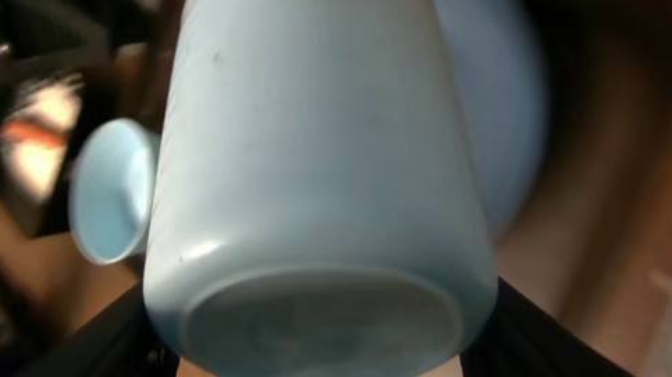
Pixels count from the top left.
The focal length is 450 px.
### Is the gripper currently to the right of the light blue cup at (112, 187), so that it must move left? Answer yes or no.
yes

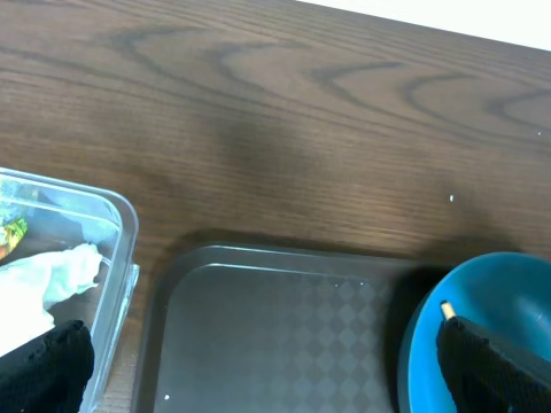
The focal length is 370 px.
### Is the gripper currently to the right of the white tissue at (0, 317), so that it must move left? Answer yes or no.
yes

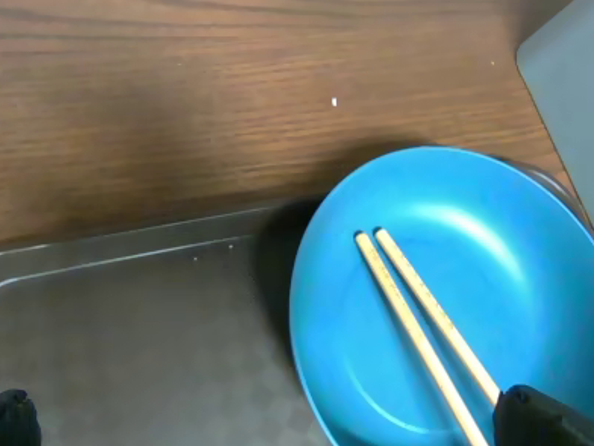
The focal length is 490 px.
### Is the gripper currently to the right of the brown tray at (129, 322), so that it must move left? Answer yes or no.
yes

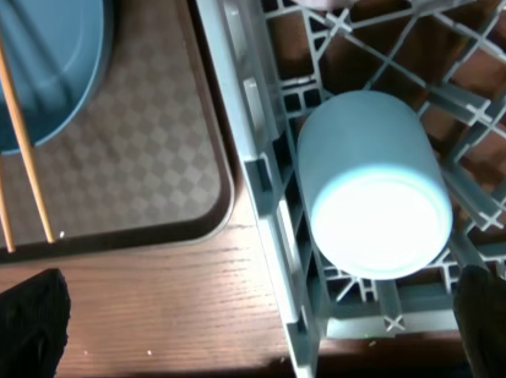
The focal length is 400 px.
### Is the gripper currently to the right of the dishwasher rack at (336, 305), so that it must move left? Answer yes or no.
no

